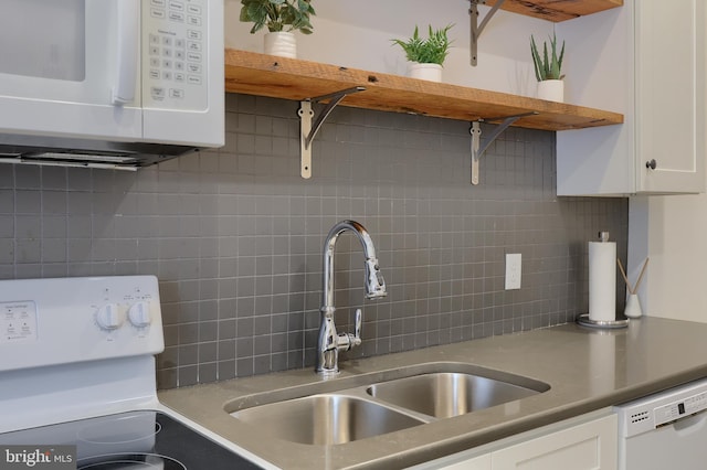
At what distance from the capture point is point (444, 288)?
2.01 metres

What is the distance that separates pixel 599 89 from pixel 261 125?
123cm

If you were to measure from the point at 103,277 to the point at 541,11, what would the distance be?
5.49 ft

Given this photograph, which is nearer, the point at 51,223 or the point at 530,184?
the point at 51,223

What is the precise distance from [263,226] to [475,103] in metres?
0.64

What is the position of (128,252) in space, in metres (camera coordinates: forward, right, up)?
(1.41, -0.47, -0.04)

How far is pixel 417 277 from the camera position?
76.2 inches

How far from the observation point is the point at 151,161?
1352mm

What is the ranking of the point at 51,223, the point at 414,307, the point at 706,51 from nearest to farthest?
1. the point at 51,223
2. the point at 414,307
3. the point at 706,51

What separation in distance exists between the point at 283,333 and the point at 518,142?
1.06 meters

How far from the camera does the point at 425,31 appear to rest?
1.98 m

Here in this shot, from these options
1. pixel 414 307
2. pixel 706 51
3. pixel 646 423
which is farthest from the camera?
pixel 706 51

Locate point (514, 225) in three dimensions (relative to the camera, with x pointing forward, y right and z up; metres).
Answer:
(2.20, 0.53, 0.03)

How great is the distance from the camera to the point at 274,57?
1359mm

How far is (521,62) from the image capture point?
228cm

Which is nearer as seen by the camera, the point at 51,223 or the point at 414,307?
the point at 51,223

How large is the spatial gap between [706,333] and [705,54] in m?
0.95

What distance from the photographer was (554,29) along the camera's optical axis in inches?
93.9

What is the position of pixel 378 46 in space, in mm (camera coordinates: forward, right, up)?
(1872, 69, 524)

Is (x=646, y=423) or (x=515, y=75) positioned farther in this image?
(x=515, y=75)

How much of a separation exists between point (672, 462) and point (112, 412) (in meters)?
1.32

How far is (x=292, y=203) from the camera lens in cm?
166

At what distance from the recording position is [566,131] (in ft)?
7.59
